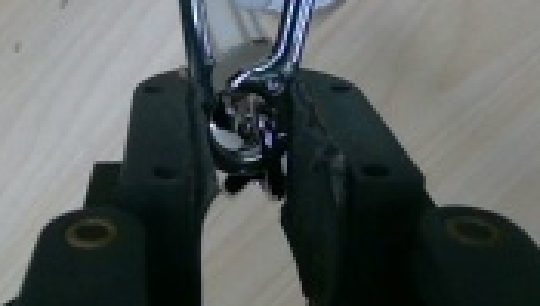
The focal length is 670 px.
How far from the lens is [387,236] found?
0.255 feet

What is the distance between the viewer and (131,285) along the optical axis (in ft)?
0.20

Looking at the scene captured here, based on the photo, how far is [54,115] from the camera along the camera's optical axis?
314mm

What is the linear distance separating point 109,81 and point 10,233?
0.290 ft

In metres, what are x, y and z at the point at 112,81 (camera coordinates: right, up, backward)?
(-0.075, 0.034, -0.312)

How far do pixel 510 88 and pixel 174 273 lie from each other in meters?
0.26

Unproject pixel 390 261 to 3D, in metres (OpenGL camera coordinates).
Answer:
(0.013, -0.012, -0.079)

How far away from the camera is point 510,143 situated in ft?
1.01

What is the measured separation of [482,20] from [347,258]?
0.25 meters

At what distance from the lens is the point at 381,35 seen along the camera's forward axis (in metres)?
0.31

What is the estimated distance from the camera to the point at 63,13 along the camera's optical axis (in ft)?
1.02

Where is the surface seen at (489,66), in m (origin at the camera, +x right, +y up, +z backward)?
(0.095, 0.039, -0.306)

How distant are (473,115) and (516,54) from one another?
0.108ft

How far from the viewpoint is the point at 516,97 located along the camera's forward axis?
0.31 metres

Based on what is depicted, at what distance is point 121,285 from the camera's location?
0.06m

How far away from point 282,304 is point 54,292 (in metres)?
0.26

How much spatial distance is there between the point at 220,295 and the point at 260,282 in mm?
20

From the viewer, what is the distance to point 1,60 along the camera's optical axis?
0.31 meters
